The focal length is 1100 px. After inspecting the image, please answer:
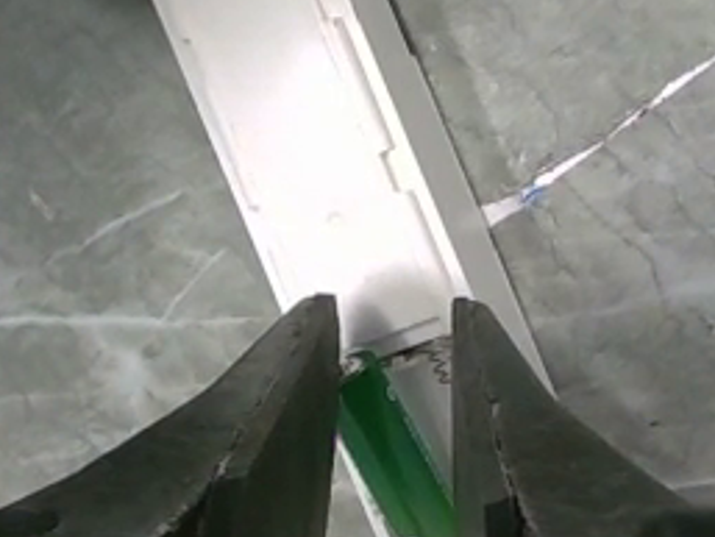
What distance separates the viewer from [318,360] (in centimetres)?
14.1

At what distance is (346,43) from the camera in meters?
0.154

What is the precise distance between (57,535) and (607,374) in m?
0.115

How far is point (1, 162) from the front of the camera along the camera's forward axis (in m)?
0.205

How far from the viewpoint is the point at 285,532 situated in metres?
0.120

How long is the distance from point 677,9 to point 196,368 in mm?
103

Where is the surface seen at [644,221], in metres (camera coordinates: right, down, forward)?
(0.044, -0.007, 0.166)

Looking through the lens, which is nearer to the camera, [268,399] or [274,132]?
[268,399]

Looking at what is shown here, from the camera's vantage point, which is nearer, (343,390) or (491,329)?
(491,329)

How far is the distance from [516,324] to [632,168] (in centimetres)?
3.0

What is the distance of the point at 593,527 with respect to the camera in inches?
2.95

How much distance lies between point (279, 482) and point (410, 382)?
51 mm

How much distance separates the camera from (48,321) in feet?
0.683

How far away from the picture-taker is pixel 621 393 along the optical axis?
173 mm

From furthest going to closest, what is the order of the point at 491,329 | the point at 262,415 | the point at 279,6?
the point at 279,6 > the point at 491,329 > the point at 262,415

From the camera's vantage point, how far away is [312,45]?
0.508ft

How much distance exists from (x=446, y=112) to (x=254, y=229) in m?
0.036

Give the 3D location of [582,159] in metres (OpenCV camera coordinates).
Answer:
(0.035, -0.017, 0.167)

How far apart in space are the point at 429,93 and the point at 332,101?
0.023m

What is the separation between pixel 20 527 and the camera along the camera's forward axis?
7.7 centimetres

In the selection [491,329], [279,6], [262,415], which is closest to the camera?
[262,415]

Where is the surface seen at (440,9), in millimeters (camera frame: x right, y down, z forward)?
(13, -41, 170)

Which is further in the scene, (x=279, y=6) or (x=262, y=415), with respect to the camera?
(x=279, y=6)
